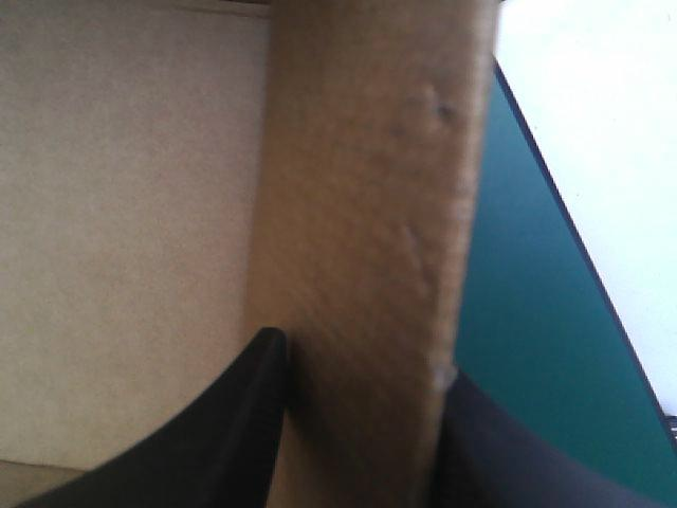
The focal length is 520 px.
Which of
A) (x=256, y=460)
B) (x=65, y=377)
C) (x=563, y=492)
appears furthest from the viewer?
(x=65, y=377)

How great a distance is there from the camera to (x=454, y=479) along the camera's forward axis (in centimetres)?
7.5

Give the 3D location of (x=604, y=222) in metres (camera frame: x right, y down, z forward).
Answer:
(0.100, -0.002, 0.197)

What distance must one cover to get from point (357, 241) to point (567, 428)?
0.160 m

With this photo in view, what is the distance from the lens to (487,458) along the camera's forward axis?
7.1 centimetres

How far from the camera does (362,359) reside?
0.095m

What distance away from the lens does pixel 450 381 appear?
9.2cm

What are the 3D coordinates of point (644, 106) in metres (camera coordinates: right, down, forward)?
(0.109, -0.044, 0.187)

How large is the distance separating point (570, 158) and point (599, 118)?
1.7 cm

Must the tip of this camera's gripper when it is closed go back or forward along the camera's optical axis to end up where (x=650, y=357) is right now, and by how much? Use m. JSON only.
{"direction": "forward", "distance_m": 0.085}

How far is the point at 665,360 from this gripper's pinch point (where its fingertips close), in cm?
15.5

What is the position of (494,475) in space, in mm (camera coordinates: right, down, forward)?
(20, 31, 67)

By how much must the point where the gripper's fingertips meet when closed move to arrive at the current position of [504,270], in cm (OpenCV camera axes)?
(6.1, -1.7, 7.4)

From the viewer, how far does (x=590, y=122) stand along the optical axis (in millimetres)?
189

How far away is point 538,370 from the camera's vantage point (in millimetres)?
204

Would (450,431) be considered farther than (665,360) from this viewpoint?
No

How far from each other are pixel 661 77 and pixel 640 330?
0.311ft

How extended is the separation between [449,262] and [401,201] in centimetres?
1.4

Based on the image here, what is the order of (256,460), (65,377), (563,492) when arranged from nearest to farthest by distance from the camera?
(563,492)
(256,460)
(65,377)

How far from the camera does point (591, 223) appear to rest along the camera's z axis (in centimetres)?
19.7

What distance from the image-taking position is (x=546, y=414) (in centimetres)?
20.8

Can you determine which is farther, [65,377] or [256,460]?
[65,377]

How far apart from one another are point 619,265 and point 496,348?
5.6 centimetres

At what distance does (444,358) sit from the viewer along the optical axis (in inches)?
3.11

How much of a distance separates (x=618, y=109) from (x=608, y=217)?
1.54 inches

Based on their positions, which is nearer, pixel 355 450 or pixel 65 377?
pixel 355 450

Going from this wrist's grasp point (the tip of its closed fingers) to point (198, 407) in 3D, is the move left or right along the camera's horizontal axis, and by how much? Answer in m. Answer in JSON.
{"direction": "left", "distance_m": 0.023}
